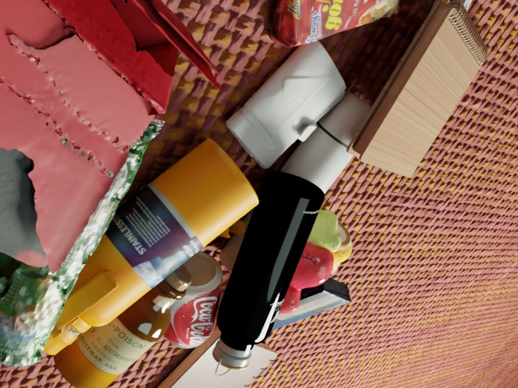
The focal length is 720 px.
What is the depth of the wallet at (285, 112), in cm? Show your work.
Edges: (332, 60), (245, 150)
Physical span across the view ≈ 11.9 cm
Apparent span = √((332 − 245)² + (150 − 60)²) = 125 px
Distance from the camera = focal length × physical span ÷ apparent span = 720 × 11.9 ÷ 125 = 68.5 cm
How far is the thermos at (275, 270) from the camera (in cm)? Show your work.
Edges: (300, 177), (224, 366)
Physical span across the view ≈ 21.2 cm
Apparent span = √((300 − 224)² + (366 − 177)²) = 204 px
Distance from the camera = focal length × physical span ÷ apparent span = 720 × 21.2 ÷ 204 = 74.8 cm
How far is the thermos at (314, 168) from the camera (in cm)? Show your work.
Edges: (365, 103), (228, 268)
Physical span across the view ≈ 22.6 cm
Apparent span = √((365 − 228)² + (268 − 103)²) = 214 px
Distance from the camera = focal length × physical span ÷ apparent span = 720 × 22.6 ÷ 214 = 76.0 cm
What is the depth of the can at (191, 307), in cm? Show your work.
Edges: (203, 252), (186, 348)
Physical span across the view ≈ 10.5 cm
Apparent span = √((203 − 186)² + (348 − 252)²) = 97 px
Distance from the camera = focal length × physical span ÷ apparent span = 720 × 10.5 ÷ 97 = 77.9 cm
